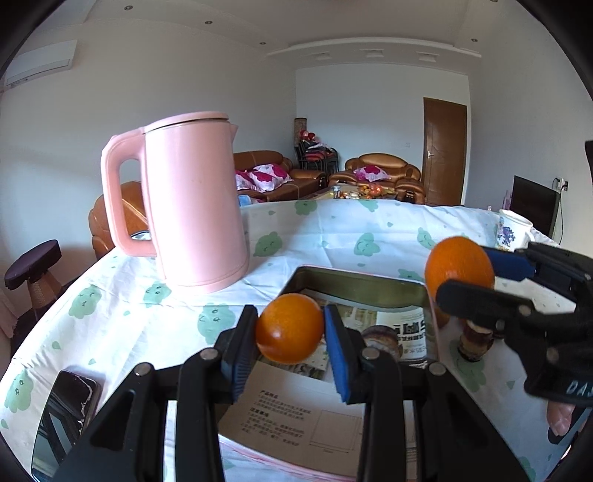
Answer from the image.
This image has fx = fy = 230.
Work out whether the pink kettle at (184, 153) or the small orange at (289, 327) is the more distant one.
the pink kettle

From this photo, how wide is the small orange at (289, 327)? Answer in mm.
32 millimeters

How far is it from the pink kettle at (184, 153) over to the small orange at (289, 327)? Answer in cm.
22.0 centimeters

